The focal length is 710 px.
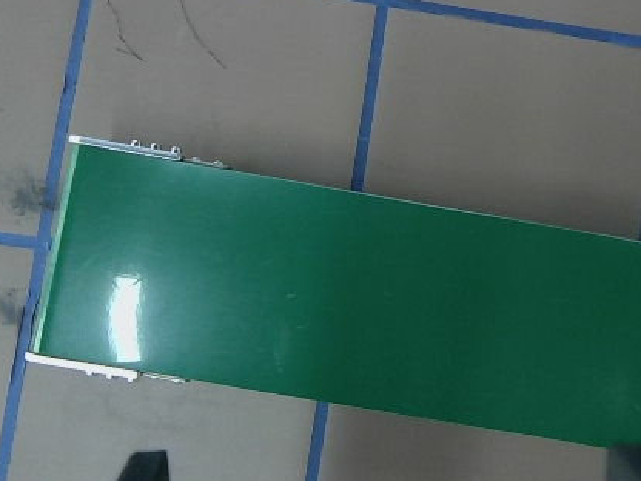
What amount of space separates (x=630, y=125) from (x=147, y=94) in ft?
1.31

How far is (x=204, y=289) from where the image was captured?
19.91 inches

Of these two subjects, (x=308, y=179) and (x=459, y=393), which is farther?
(x=308, y=179)

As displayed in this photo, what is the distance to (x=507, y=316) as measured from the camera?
20.04 inches

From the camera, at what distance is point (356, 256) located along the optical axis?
508 mm

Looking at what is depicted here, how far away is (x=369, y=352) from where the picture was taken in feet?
1.66

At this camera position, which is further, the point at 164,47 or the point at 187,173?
the point at 164,47

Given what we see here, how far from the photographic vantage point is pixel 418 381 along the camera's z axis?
0.51 metres

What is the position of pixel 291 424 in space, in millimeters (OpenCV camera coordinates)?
(-22, 145, 574)

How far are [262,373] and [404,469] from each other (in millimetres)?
155

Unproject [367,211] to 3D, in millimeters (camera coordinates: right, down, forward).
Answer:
(34, -20, 508)

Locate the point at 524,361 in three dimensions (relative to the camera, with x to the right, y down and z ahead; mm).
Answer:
(145, 86, 509)

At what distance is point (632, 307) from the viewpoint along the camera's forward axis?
1.677 feet

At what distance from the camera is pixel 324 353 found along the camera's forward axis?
0.51 m

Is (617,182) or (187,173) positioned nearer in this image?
(187,173)

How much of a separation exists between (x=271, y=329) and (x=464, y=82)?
0.26 meters

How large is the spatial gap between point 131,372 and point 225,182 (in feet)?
0.48

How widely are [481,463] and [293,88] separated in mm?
337

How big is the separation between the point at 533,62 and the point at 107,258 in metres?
0.37

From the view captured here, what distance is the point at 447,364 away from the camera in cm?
50.7

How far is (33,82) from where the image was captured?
573mm
